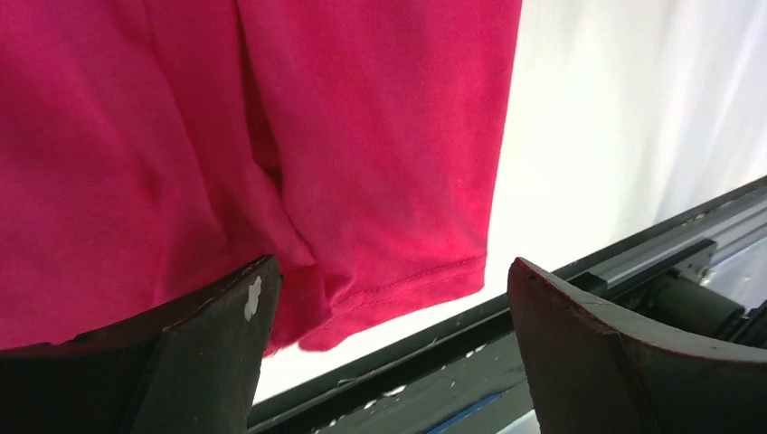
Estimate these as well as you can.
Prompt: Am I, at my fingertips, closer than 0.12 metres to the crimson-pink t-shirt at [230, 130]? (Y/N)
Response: Y

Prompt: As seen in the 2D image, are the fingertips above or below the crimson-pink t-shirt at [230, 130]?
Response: below

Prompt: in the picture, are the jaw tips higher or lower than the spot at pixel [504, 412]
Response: higher

